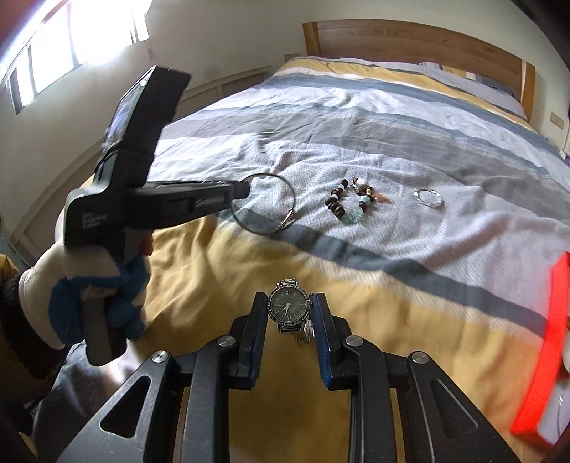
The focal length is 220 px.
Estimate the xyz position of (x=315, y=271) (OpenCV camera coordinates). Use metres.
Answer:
(0.021, 0.024, 0.184)

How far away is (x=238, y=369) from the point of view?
0.218 feet

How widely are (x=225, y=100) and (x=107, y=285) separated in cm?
95.2

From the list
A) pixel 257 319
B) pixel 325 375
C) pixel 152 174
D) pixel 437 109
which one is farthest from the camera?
pixel 437 109

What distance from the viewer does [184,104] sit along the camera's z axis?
1.168 metres

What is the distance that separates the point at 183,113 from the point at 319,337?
64.31 inches

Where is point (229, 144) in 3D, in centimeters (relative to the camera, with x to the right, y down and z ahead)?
(-11.9, -19.4, 38.9)

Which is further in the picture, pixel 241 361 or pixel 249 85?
pixel 249 85

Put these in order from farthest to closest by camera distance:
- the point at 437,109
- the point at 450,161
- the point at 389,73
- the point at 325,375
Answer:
the point at 389,73, the point at 437,109, the point at 450,161, the point at 325,375

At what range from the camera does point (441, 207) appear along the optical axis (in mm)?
214

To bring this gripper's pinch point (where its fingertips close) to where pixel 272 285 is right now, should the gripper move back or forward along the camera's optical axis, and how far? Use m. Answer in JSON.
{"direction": "forward", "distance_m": 0.051}

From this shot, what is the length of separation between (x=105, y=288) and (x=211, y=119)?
2.112ft

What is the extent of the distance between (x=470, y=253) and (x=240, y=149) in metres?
0.373

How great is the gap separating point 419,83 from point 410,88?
7.93 inches

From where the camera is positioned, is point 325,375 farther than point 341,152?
No

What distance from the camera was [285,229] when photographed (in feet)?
0.723

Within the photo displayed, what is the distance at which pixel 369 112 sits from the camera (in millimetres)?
443

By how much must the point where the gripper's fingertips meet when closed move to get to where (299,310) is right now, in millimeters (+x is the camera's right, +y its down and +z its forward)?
(4, 1, -11)

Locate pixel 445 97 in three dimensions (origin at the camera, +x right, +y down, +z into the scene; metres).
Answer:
(0.702, -0.659, 0.635)

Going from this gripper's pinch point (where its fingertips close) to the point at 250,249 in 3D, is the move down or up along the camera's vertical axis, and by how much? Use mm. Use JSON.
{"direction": "up", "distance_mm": 30}

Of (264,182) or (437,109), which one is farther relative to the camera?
(437,109)

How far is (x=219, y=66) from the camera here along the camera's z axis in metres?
1.226

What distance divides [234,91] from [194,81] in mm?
418

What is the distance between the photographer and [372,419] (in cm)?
4.1

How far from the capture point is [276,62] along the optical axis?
1.563 m

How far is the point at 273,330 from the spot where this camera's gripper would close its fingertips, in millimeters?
37

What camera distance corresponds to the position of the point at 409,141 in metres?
0.322
